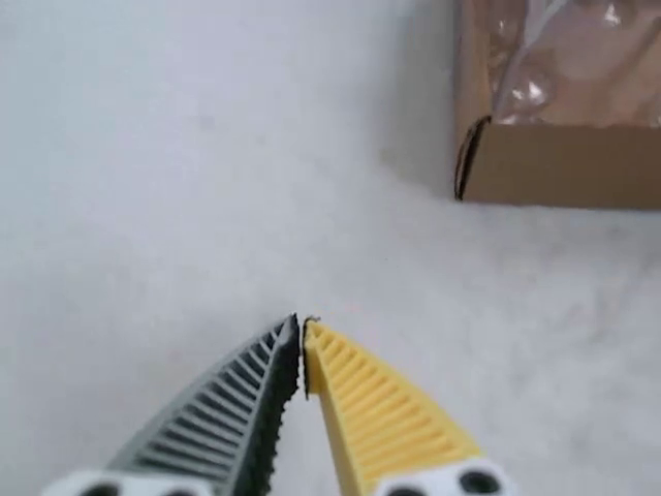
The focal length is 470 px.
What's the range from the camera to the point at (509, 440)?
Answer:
157mm.
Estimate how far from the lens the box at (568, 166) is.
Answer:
174mm.
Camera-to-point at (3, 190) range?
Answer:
245mm.
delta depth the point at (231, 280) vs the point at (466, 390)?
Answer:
34mm.
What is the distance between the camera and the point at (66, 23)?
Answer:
319mm.
